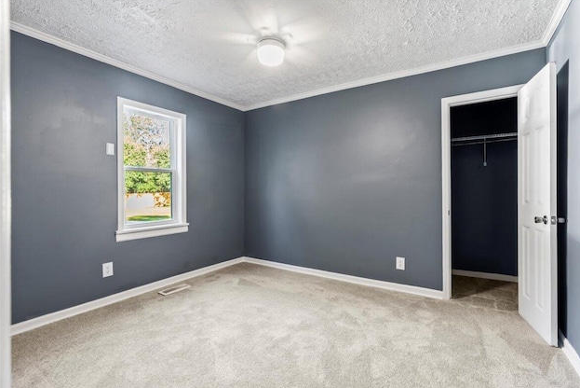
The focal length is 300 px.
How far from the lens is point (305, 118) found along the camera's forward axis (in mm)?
4144

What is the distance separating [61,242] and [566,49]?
441 centimetres

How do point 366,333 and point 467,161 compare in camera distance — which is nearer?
point 366,333

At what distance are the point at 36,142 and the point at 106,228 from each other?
38.4 inches

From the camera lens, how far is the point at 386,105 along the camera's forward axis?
137 inches

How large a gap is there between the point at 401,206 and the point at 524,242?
1162 millimetres

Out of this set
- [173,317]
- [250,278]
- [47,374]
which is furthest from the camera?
[250,278]

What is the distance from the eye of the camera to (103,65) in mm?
3008

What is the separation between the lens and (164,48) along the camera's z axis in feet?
9.15

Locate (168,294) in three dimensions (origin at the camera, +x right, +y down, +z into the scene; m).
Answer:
(-1.34, 1.10, 3.28)

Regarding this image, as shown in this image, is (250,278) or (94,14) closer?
(94,14)

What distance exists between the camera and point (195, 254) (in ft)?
13.0

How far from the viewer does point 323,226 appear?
4000 mm

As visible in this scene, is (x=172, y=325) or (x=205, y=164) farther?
(x=205, y=164)

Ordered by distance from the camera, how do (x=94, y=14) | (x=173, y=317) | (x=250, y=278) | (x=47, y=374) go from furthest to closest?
(x=250, y=278)
(x=173, y=317)
(x=94, y=14)
(x=47, y=374)

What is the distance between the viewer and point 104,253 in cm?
303

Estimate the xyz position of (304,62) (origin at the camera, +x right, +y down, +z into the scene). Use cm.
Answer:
(16, -139, 314)

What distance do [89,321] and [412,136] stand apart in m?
3.69

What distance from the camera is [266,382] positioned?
1797 millimetres

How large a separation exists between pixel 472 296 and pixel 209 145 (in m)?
3.72

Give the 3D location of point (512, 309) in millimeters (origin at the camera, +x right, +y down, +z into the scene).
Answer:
(2119, 1094, 2792)

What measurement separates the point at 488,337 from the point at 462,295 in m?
0.98

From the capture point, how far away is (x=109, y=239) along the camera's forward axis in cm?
307
